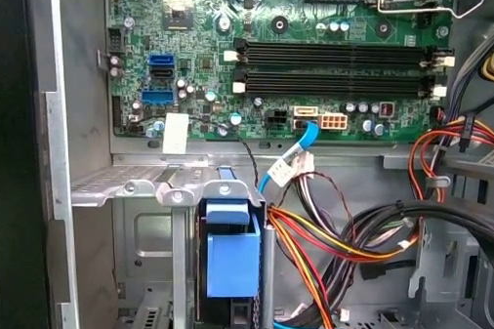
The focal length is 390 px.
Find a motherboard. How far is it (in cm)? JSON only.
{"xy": [259, 46], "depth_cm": 26.9}
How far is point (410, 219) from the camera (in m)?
0.289
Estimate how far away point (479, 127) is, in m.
0.257
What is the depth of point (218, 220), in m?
0.146
